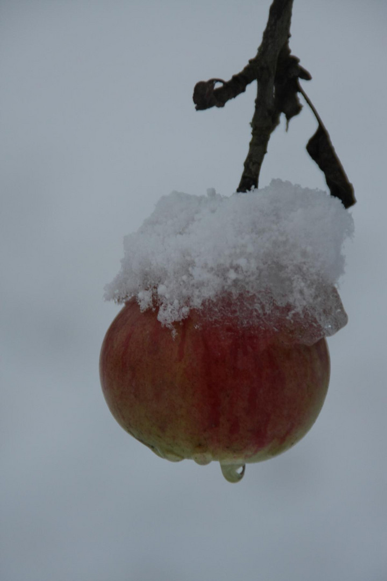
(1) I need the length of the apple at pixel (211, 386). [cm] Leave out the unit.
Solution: 6.8
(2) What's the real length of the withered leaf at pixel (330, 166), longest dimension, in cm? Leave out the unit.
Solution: 2.6
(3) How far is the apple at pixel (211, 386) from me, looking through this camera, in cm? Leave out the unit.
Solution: 25.9
